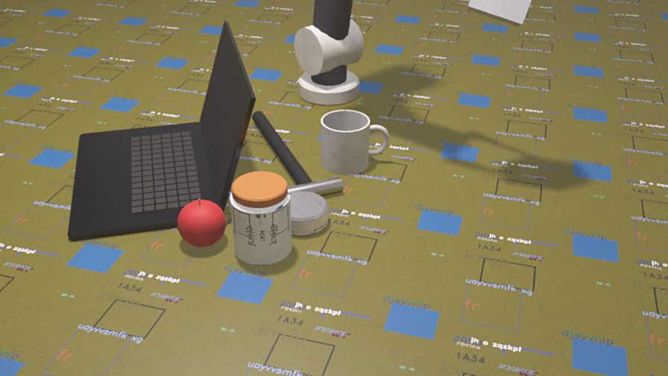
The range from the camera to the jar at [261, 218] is 100 cm.
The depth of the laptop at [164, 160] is 129 cm.
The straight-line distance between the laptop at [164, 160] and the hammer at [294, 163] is 24 cm.
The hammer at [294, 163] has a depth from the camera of 125 cm.
